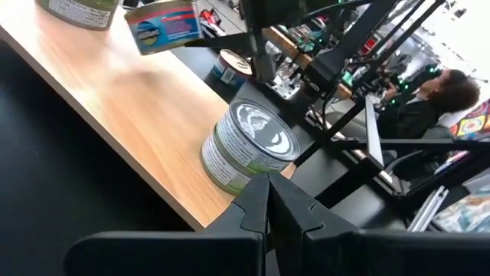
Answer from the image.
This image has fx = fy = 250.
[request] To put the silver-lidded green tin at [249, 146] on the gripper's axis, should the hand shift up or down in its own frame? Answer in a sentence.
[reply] To aim directly at the silver-lidded green tin at [249, 146], the end effector must shift, in its own frame, down.
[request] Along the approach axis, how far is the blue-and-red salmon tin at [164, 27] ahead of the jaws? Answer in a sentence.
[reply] The fingertips would come level with the blue-and-red salmon tin at [164, 27] after a forward move of 7.9 in.
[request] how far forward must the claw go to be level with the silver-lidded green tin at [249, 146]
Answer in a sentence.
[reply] The gripper's remaining advance to be level with the silver-lidded green tin at [249, 146] is 4.2 in.
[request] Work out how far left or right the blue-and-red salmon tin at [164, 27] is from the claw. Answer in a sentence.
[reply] The arm's lateral step to align the jaws with the blue-and-red salmon tin at [164, 27] is 4.0 in left.
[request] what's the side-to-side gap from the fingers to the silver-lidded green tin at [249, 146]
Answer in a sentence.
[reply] The arm's lateral step to align the jaws with the silver-lidded green tin at [249, 146] is 0.3 in left.
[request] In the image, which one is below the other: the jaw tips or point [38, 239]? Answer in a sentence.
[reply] Point [38, 239] appears below the jaw tips in the image.
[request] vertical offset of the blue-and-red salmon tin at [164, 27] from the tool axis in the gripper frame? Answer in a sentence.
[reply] According to the wrist camera, the blue-and-red salmon tin at [164, 27] sits relative to the claw's center line at 3.1 in up.
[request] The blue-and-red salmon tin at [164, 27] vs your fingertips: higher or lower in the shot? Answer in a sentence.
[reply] In the shot, the blue-and-red salmon tin at [164, 27] appears higher than the fingertips.
